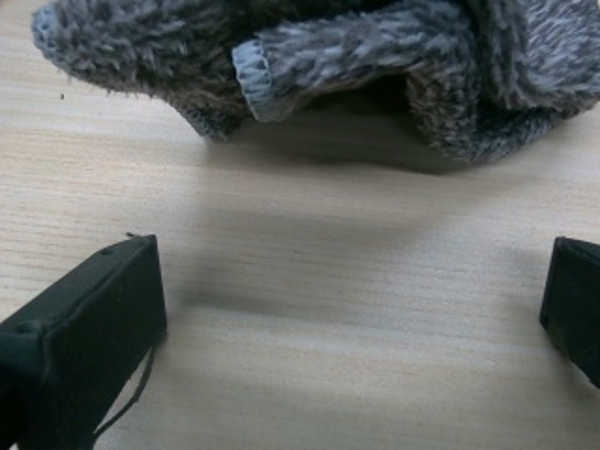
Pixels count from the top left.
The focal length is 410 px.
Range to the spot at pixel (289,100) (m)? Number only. 0.08
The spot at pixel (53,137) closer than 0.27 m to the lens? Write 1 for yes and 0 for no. 1
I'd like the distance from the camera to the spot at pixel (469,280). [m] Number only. 0.10
